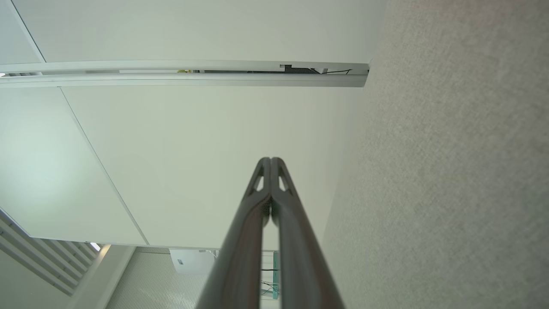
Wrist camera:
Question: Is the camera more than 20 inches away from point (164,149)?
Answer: yes

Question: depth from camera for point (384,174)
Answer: 10.2 inches

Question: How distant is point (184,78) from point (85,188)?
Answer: 31.4 inches

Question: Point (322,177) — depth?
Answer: 34.7 inches

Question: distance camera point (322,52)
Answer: 23.5 inches

